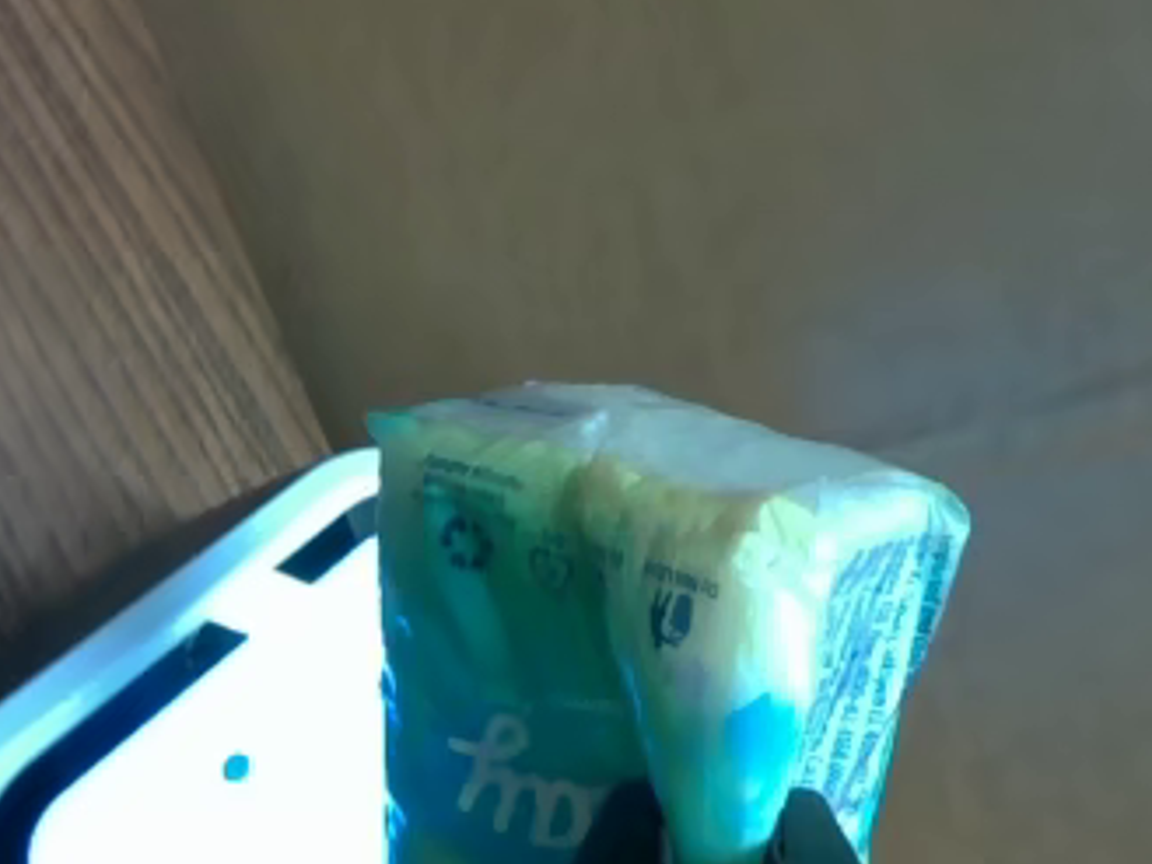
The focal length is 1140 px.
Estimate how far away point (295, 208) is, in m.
0.287
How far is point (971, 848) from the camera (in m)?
0.248
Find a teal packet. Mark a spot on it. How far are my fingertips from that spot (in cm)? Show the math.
Where the fingertips would meet: pixel (748, 844), depth ≈ 9.5 cm
Teal packet: pixel (670, 571), depth ≈ 8.4 cm
Forward = object depth − fingertip depth = 8.4 − 9.5 = -1.1 cm
Right of the fingertips ≈ -0.6 cm
Down from the fingertips ≈ -2.4 cm
Total distance = √(forward² + right² + down²) = √((-1.1)² + (-0.6)² + (-2.4)²) = 2.7 cm
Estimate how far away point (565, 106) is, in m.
0.255
